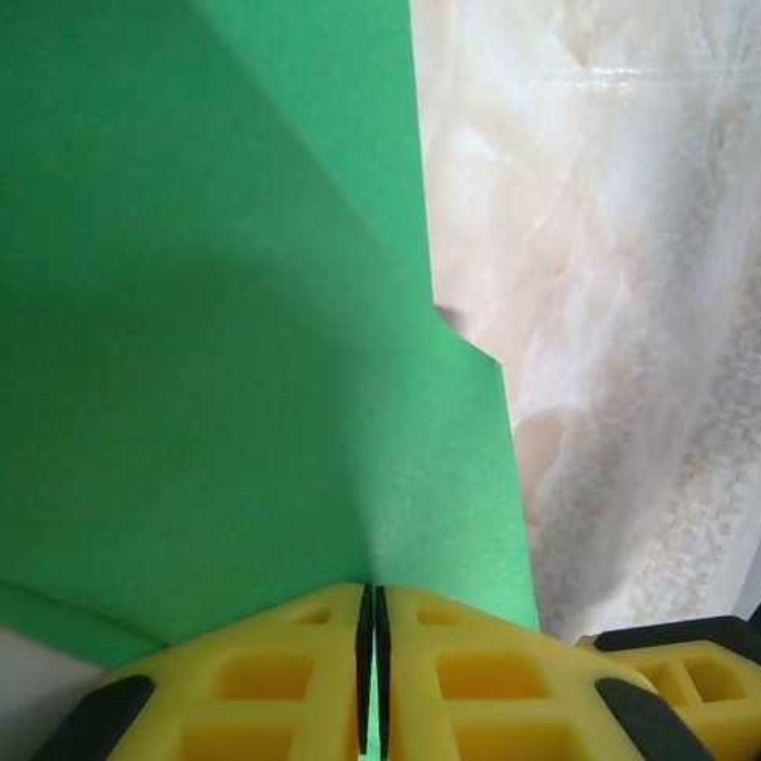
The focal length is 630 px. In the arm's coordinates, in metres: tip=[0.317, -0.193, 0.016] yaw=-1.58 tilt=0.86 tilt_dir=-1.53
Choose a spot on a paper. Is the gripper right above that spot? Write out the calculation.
Paper: pixel (157, 316)
Where the gripper would land: (355, 601)
Gap right in the image ≈ -0.026 m
Gap up in the image ≈ 0.052 m
Image right, in the arm's axes = (cos(yaw), sin(yaw)) = (cos(-1.58), sin(-1.58)) = (-0.009, -1.000)
Image up, in the arm's axes = (-sin(yaw), cos(yaw)) = (1.000, -0.009)
Move = gap right · image right + gap up · image up = -0.026 · (-0.009, -1.000) + 0.052 · (1.000, -0.009) = (0.052, 0.026) m
New position = tip + move = (0.317, -0.193) + (0.052, 0.026) = (0.369, -0.167) m
Length of the move = √(0.052² + 0.026²) = 0.058 m
Lined up (within 0.02 m)? 0.058 ≥ 0.02, so no
